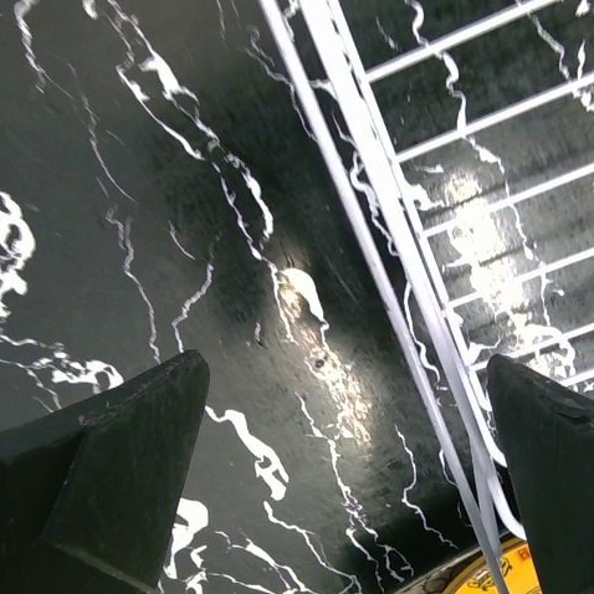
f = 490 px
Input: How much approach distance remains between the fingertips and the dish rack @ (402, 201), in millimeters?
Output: 79
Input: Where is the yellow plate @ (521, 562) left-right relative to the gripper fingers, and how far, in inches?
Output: 3 right
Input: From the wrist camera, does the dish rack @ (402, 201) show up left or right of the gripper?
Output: right
